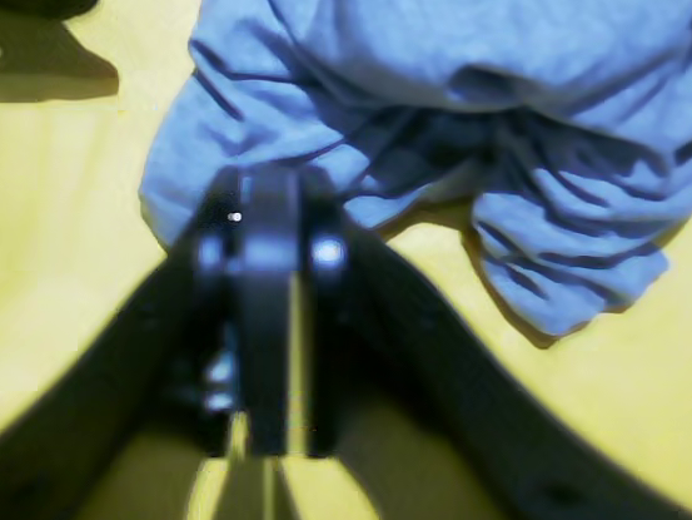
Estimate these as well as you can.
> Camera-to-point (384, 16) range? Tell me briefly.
Close to 8 inches.
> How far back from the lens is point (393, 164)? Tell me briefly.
Approximately 10 inches.
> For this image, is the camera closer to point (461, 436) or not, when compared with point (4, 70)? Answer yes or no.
Yes.
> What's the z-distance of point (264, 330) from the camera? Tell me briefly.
4 inches from the camera.
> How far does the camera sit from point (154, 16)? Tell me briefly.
11 inches, roughly.
